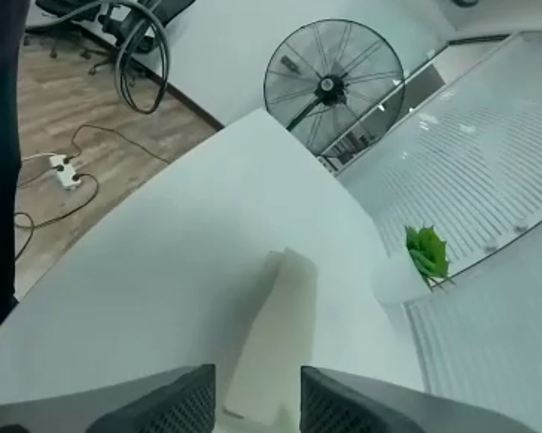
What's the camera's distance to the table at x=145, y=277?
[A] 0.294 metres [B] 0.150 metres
B
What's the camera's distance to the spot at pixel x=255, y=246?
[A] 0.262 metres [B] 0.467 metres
A
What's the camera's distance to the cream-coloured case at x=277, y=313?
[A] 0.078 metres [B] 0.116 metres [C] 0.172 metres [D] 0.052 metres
C
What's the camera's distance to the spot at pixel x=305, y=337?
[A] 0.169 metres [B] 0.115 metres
A
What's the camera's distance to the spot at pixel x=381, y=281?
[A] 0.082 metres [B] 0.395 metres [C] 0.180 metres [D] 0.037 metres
B
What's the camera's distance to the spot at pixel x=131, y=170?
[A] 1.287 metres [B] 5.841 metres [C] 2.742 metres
A
